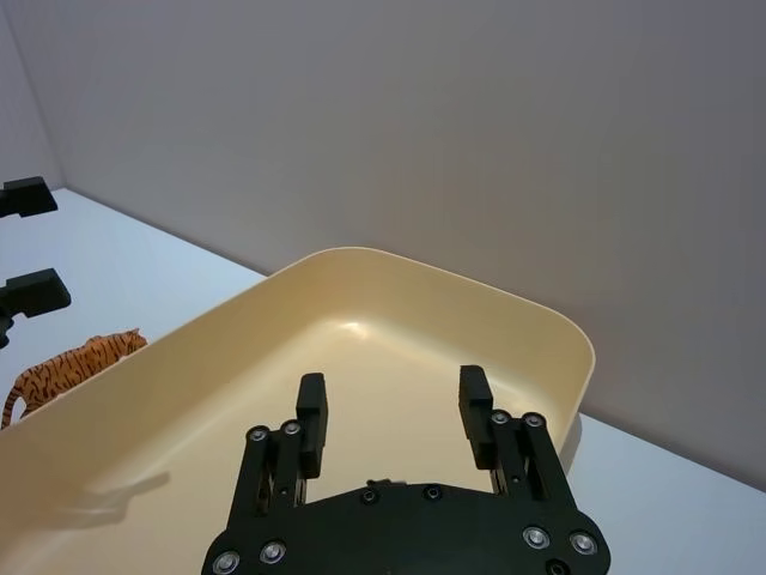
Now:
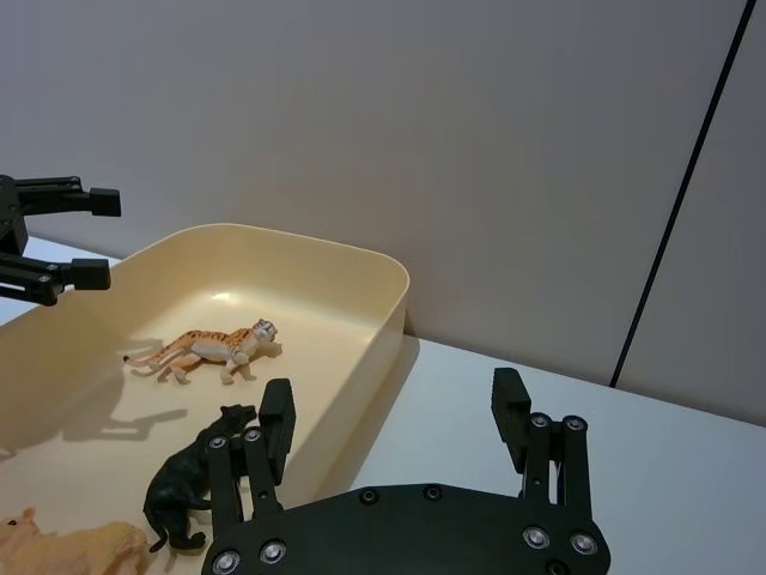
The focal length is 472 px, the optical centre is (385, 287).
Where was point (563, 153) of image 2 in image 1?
out of view
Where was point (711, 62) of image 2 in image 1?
out of view
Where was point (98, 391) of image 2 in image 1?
[216, 430]
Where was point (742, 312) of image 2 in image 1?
out of view
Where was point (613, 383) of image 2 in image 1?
out of view
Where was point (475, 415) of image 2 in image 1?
[669, 537]
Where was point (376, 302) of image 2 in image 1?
[535, 363]
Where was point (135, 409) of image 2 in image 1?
hidden
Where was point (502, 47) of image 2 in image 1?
out of view
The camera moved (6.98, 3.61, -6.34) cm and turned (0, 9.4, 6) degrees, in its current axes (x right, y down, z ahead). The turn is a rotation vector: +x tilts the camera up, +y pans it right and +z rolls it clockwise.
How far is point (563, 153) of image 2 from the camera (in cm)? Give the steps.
In image 1: out of view, so can't triangulate
Estimated depth ≈ 34.0 cm
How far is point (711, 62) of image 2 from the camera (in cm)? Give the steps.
In image 1: out of view, so can't triangulate
Estimated depth ≈ 28.6 cm
